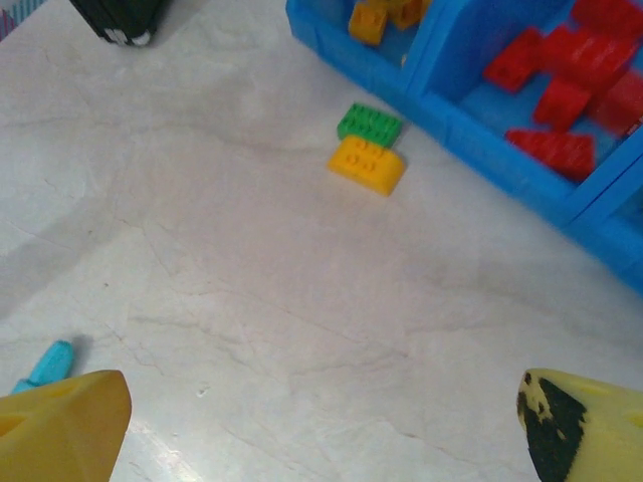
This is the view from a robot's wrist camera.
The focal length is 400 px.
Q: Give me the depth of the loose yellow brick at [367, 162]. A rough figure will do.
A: 336 mm
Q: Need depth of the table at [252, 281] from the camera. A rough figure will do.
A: 334 mm
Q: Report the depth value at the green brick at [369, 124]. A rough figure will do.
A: 349 mm
